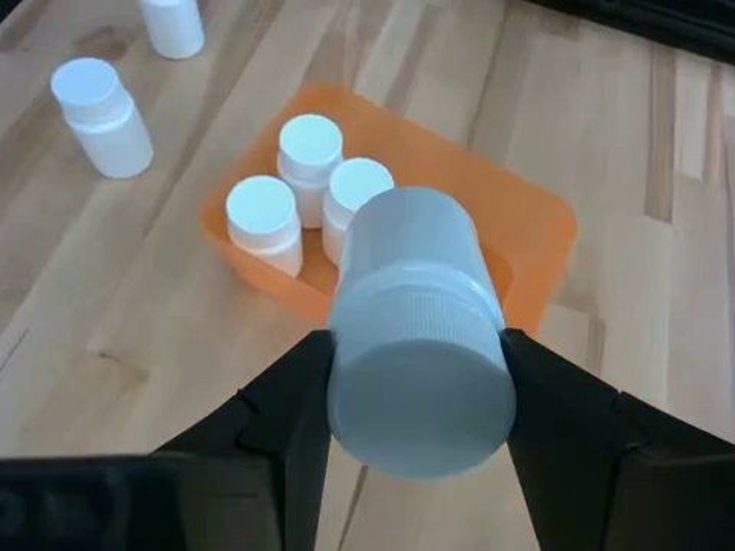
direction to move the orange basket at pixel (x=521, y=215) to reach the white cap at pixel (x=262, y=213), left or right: left
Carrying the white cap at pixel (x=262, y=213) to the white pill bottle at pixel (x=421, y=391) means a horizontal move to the right in the frame.
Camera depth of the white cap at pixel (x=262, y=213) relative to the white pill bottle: farther.
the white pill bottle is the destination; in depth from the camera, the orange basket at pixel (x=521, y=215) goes closer
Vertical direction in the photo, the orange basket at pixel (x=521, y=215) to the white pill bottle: down.
